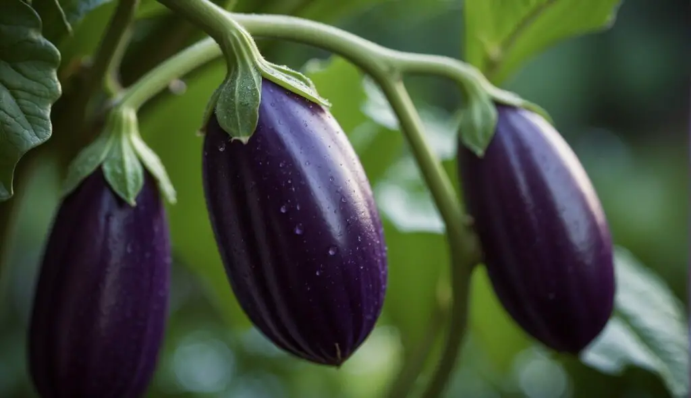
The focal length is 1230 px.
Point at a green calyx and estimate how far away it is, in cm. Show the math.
Location: (250, 83)
Edge pixels: (233, 139), (258, 48)
Size in the image = sqrt((258 - 233)^2 + (139 - 48)^2) = 94 px
Physical size: about 3.7 cm
Depth = focal length * physical size / size in the image = 1230 * 3.7 / 94 = 48.4 cm
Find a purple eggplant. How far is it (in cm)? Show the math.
Location: (296, 229)
Edge pixels: (263, 81), (336, 365)
Size in the image = sqrt((336 - 263)^2 + (365 - 81)^2) = 293 px
Physical size: about 11.5 cm
Depth = focal length * physical size / size in the image = 1230 * 11.5 / 293 = 48.3 cm
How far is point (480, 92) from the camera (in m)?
0.58
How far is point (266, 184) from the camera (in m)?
0.48
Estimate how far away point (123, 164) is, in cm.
52.4
